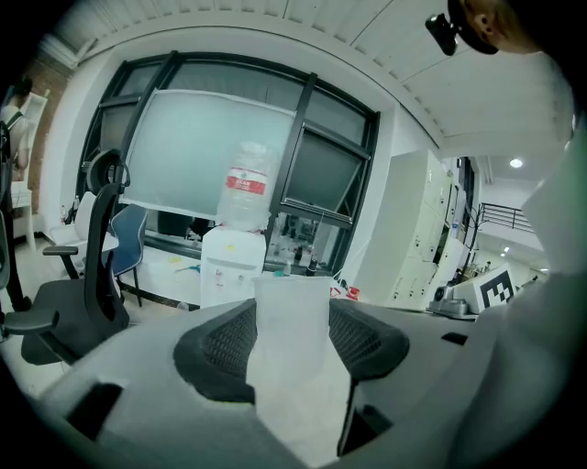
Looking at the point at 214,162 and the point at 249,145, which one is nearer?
the point at 249,145

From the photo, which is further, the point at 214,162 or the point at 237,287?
the point at 214,162

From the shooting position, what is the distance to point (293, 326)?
0.088 meters

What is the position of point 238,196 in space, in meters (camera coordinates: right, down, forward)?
(-0.248, -0.164, 0.595)

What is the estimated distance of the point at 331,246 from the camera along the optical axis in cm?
178.9

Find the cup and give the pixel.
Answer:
(292, 352)

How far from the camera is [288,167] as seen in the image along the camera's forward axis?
1.163 meters

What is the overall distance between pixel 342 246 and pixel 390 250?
0.619 metres

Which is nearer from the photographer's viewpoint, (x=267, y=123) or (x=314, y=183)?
(x=267, y=123)

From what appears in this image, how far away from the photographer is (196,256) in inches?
45.16

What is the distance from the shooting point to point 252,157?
0.564 metres

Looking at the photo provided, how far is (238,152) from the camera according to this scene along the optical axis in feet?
1.802

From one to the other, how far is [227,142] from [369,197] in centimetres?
150.4

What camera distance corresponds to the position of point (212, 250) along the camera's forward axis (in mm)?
576

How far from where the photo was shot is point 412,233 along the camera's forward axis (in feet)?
2.785

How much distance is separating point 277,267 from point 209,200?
93.4 centimetres

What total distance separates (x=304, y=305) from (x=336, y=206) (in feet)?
5.446

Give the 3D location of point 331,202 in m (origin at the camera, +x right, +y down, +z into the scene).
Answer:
(0.452, -0.353, 1.591)
